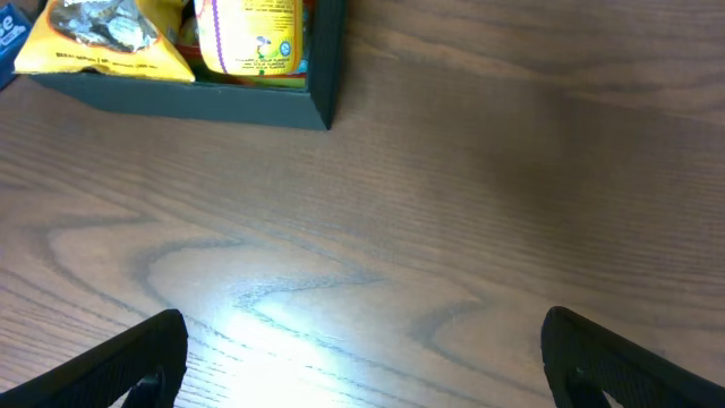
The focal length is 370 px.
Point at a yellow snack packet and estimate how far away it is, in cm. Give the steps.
Position in the image: (250, 28)
Edge pixels: (199, 37), (301, 37)
Size in pixels = 301 - 199 = 102 px
Real size ≈ 6.0 cm
Depth = focal length * real size / size in pixels = 370 * 6.0 / 102 = 21.8 cm
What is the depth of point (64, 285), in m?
0.303
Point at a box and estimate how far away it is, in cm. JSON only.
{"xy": [278, 107], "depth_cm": 25.6}
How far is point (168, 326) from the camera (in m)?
0.089
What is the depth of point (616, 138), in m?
0.288
